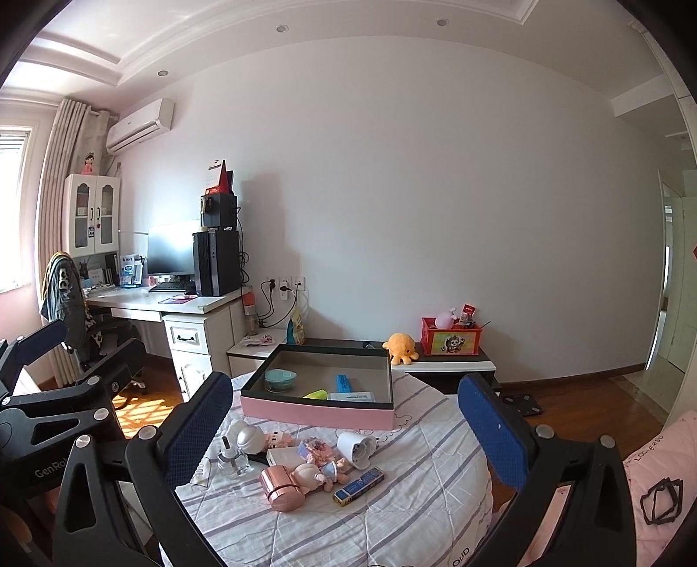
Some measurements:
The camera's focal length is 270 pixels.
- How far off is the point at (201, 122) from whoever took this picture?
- 1.58 meters
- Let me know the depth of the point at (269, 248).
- 1.66 meters
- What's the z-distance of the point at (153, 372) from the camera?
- 1.78 meters
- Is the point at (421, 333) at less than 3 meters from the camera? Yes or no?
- Yes
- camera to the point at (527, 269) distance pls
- 1.52 meters
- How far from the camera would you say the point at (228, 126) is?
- 1.57 meters
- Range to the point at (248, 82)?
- 1.51 meters
